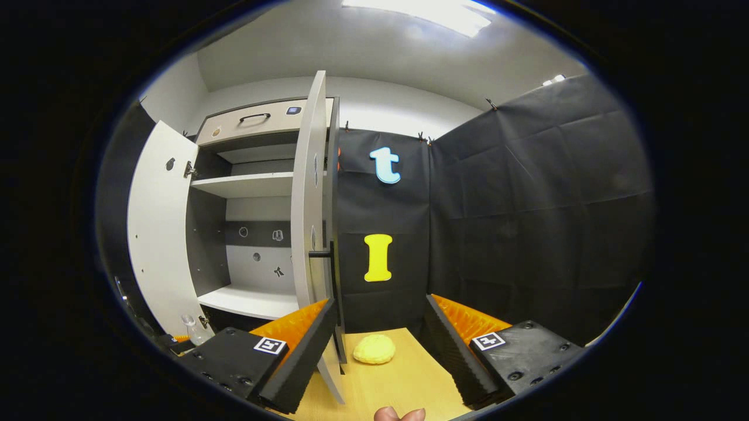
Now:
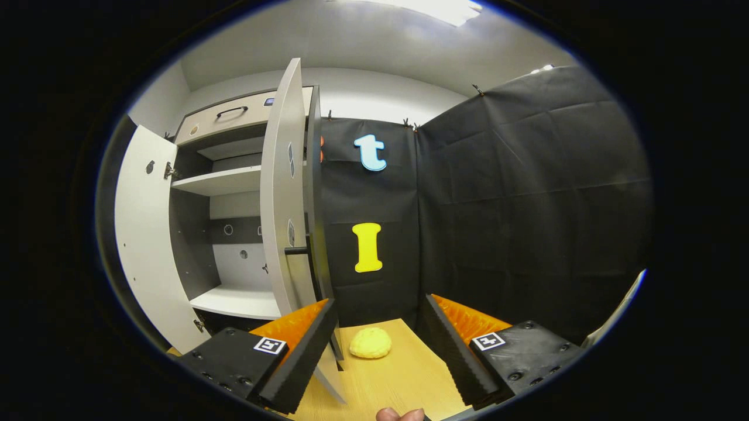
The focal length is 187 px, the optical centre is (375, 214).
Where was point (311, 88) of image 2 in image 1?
[332, 99]
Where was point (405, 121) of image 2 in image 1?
[419, 135]
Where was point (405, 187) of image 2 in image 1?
[418, 200]
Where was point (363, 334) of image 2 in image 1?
[368, 341]
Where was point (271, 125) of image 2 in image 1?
[302, 133]
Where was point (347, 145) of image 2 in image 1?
[363, 157]
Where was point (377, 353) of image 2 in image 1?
[380, 359]
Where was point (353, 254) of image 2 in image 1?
[363, 263]
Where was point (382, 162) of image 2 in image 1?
[397, 175]
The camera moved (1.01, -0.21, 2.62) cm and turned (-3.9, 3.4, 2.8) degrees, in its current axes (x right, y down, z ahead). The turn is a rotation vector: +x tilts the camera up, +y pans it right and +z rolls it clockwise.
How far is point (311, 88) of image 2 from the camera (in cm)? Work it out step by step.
Same point in image 1: (332, 99)
Lens distortion: too large to triangulate
Estimated depth ≈ 43.4 cm
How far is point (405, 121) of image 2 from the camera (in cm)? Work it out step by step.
Same point in image 1: (419, 135)
Lens distortion: too large to triangulate
Estimated depth ≈ 126.1 cm
